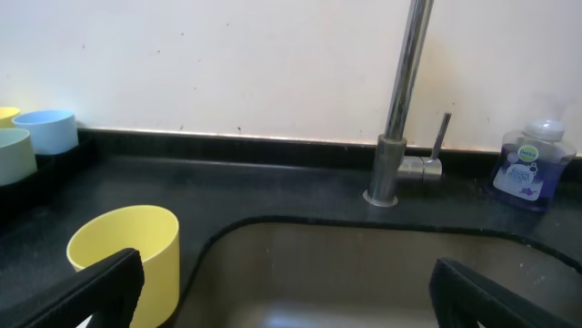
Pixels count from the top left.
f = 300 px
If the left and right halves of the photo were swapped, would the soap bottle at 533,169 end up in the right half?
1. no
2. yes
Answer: 1
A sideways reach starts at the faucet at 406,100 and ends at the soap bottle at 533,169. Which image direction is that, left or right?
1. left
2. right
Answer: 2
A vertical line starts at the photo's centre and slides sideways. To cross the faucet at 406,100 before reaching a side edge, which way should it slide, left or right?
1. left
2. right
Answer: 2
